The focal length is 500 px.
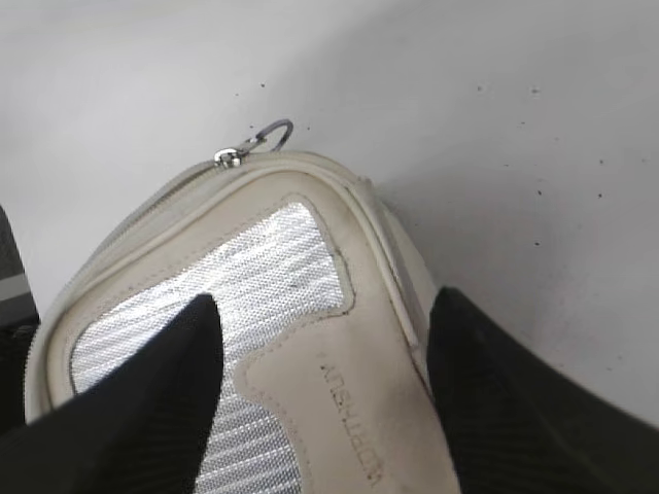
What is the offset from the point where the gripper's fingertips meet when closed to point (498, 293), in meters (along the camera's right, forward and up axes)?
(0.095, 0.164, -0.011)

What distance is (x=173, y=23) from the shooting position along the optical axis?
1.129ft

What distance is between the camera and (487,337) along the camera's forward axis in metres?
0.095

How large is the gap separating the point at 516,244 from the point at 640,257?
0.201 ft

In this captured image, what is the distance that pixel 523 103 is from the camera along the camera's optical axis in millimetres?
286

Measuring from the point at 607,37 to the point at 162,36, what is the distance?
275 millimetres

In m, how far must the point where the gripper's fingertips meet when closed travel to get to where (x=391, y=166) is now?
0.196

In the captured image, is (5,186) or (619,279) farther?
(5,186)

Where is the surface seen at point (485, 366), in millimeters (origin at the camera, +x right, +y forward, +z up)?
(26, 86, -24)

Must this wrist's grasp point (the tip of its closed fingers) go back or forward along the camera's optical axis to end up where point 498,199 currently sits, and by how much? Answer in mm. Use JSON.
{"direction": "forward", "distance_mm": 166}

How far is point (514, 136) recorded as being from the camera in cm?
28.7

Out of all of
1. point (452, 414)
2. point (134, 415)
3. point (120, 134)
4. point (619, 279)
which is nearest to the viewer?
point (134, 415)

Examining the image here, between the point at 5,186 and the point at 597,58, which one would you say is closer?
the point at 597,58

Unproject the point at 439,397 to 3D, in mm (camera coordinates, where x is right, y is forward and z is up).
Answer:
(24, 114, -38)

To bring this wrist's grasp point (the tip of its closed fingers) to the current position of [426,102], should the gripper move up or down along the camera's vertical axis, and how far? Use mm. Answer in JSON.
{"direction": "up", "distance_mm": 100}

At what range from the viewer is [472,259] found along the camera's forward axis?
0.289 metres

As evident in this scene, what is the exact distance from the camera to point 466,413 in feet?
0.314

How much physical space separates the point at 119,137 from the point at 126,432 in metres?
0.319

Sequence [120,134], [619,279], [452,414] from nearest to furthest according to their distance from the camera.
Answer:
[452,414] < [619,279] < [120,134]

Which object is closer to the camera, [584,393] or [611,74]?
[584,393]

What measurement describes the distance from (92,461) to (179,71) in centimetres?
31.9

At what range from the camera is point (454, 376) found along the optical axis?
3.99 inches

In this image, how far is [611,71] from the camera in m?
0.276

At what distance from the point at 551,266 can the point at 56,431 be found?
0.862 feet

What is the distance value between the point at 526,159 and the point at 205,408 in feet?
0.777

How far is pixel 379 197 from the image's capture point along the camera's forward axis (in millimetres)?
305

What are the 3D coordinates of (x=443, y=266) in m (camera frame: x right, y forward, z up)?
(0.065, 0.293, -0.022)
